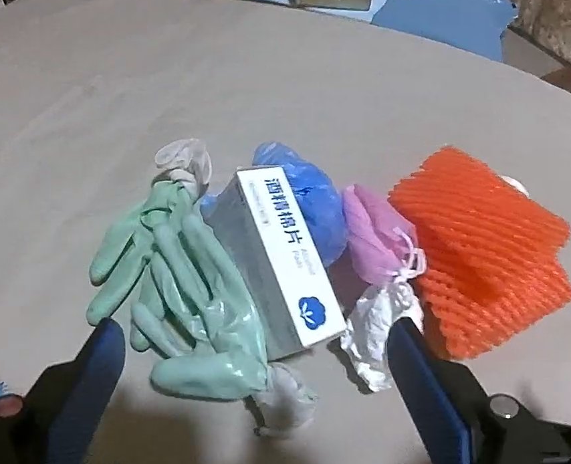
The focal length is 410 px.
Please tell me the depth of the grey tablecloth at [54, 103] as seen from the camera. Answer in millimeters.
about 419 mm

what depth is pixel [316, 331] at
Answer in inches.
about 8.2 in

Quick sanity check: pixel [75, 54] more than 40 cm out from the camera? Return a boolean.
true

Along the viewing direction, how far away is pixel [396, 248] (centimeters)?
about 24.8 cm

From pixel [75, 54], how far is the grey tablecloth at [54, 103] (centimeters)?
about 13.1 cm

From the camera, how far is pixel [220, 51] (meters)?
about 0.488 m

